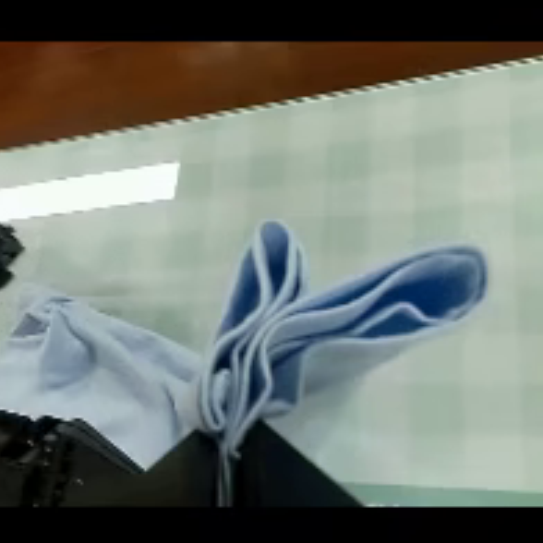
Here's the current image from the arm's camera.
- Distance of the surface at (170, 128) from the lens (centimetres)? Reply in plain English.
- Around 68.4 cm.
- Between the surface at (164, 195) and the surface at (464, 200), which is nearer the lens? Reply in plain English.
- The surface at (464, 200) is the nearer one.
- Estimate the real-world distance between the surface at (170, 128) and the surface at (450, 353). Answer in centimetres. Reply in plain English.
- The distance is about 37.6 cm.
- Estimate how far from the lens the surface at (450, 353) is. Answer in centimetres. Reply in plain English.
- 50.3 cm, roughly.
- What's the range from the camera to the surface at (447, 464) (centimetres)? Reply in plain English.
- Maybe 46.8 cm.
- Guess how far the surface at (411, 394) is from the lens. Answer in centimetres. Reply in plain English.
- 49.8 cm or so.
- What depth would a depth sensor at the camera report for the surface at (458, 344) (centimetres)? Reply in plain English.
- That's 50.4 cm.
